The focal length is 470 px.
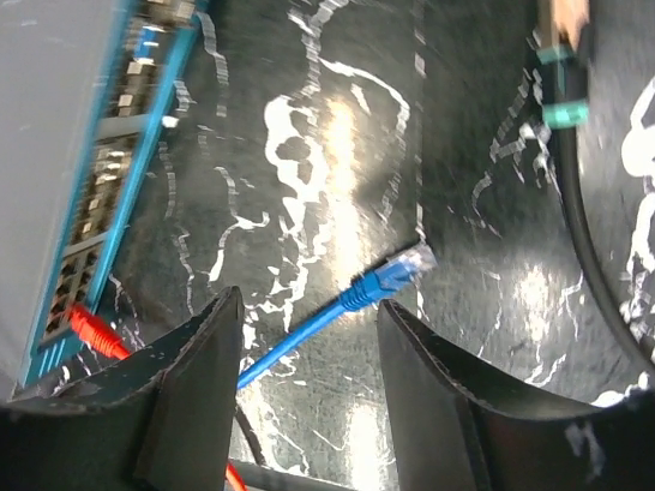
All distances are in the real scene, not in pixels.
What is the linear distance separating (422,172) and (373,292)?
53mm

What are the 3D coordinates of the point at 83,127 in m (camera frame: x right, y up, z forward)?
(-0.094, 0.045, 0.177)

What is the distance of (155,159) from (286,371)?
4.86 inches

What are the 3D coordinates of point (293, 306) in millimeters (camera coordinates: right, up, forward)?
(-16, -29, 224)

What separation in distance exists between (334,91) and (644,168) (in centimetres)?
11.1

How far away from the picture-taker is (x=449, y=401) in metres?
0.07

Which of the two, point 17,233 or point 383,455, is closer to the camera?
point 17,233

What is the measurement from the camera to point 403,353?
0.336ft

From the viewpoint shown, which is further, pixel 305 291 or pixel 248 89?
pixel 305 291

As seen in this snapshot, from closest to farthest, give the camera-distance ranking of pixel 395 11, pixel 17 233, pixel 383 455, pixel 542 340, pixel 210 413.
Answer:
pixel 210 413 → pixel 395 11 → pixel 542 340 → pixel 17 233 → pixel 383 455

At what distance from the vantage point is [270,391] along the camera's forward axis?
24.7cm

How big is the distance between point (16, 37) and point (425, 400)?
0.640 ft

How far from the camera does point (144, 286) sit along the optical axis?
0.25 metres

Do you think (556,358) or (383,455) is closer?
(556,358)

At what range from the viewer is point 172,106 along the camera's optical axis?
0.21m

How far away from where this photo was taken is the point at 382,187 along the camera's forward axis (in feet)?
0.62

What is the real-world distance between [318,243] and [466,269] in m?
0.06

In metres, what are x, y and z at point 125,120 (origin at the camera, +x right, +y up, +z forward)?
(-0.085, 0.052, 0.194)

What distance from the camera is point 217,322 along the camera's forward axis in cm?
11.8

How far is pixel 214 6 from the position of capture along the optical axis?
18.8cm

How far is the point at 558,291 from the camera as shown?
0.18 meters

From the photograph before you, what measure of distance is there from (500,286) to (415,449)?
0.11m

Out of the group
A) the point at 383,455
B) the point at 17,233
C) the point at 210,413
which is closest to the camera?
the point at 210,413
